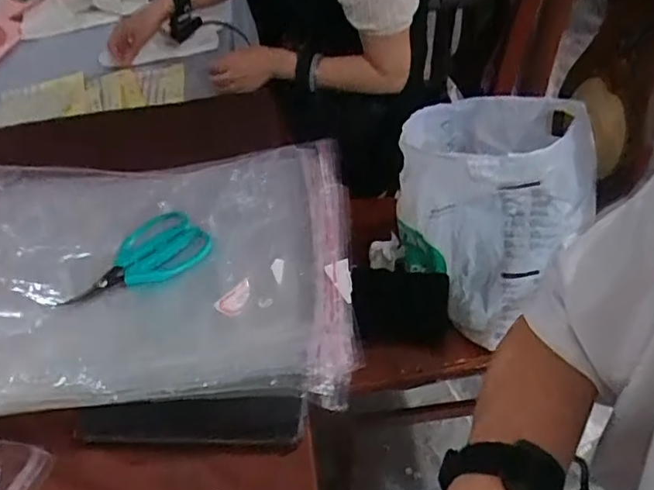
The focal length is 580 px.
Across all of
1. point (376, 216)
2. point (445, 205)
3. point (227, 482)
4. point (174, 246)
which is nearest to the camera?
point (227, 482)

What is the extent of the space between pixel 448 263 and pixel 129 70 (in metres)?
0.751

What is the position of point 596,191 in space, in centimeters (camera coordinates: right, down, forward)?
(35.3, -7.0, 76.1)

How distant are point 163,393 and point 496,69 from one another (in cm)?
91.8

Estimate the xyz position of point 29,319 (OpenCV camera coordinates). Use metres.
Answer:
(-0.250, 0.062, 0.482)

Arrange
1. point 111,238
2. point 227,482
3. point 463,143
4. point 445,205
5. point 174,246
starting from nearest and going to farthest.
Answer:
point 227,482, point 174,246, point 111,238, point 445,205, point 463,143

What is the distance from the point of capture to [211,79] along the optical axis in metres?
0.942

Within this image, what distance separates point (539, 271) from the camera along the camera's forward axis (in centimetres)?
79.6

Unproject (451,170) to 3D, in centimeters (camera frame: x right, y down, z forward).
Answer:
(16.2, -9.6, 75.3)

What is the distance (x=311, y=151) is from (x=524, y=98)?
40.9 cm

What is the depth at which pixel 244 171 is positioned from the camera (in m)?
0.571

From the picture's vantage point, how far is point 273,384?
1.345 feet

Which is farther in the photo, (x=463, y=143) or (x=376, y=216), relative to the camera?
(x=376, y=216)

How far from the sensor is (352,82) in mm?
979

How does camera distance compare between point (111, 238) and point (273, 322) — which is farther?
point (111, 238)

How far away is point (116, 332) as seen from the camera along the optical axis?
45.6cm

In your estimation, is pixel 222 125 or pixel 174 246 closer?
pixel 174 246

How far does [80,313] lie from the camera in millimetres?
489

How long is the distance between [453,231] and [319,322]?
0.435m

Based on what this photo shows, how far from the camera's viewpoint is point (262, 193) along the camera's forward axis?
56.0 centimetres

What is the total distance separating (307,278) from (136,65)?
84.1 centimetres

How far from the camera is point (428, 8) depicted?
0.952 m

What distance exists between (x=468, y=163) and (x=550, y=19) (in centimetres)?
32.2
